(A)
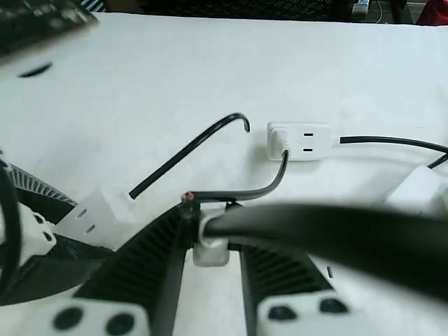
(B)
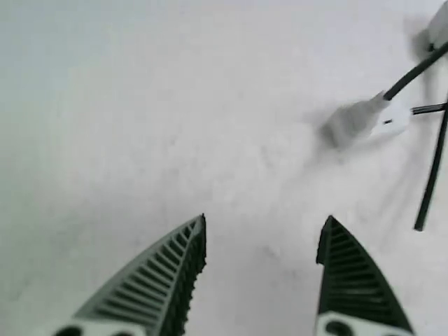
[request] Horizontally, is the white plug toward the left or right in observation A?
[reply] right
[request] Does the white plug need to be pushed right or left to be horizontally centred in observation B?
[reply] left
